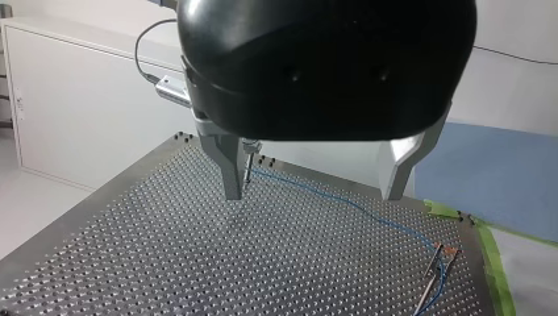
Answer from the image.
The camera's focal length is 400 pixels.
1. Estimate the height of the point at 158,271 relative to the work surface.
0.000 meters.
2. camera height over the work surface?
0.497 meters.
